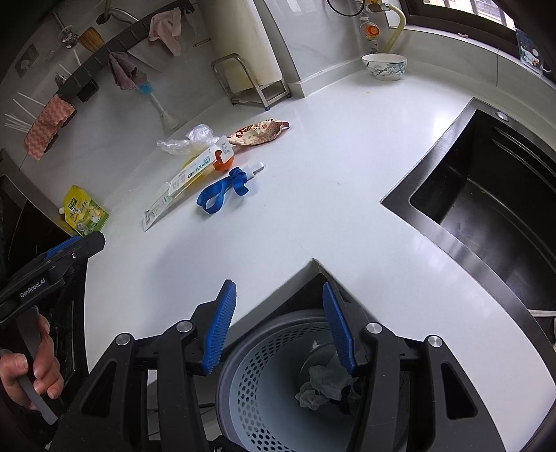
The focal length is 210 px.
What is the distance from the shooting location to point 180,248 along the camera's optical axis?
29.4cm

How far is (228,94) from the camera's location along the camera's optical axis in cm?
54.6

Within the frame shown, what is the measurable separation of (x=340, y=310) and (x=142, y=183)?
2.077 ft

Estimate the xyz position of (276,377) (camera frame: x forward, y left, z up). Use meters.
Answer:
(0.343, 0.006, -0.266)

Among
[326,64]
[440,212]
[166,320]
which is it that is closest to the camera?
[440,212]

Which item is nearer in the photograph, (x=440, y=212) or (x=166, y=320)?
(x=440, y=212)

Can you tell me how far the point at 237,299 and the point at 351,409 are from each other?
338 mm

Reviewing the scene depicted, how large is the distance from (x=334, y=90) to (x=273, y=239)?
40.9 centimetres

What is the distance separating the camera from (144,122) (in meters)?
0.468

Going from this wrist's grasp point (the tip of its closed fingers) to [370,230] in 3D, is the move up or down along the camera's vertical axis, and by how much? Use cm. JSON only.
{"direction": "up", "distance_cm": 4.3}

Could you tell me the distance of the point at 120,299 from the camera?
29.2 centimetres

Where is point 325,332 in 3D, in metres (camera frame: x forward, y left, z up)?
(0.311, -0.074, -0.151)

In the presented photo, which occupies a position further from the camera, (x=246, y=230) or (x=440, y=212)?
(x=246, y=230)

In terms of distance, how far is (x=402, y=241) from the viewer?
18.3 centimetres

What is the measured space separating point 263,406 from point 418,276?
0.324 metres

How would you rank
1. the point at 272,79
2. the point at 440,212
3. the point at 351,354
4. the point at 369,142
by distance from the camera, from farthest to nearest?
1. the point at 272,79
2. the point at 369,142
3. the point at 440,212
4. the point at 351,354

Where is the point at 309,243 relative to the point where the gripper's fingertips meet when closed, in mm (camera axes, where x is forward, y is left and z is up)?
(91, -30, 30)

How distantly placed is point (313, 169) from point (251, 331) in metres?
0.227

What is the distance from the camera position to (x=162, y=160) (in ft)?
1.809

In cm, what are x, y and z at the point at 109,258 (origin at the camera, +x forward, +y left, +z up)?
(38.3, 39.7, -5.0)

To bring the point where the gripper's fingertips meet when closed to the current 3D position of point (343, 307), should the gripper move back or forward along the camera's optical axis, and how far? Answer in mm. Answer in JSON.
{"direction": "back", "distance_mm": 37}

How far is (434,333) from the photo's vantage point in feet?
0.422

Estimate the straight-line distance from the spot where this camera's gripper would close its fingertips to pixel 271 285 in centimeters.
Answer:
8.2

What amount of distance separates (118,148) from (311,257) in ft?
2.094

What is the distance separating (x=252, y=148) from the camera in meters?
0.365

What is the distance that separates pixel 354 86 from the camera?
390mm

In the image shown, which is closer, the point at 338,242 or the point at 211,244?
the point at 338,242
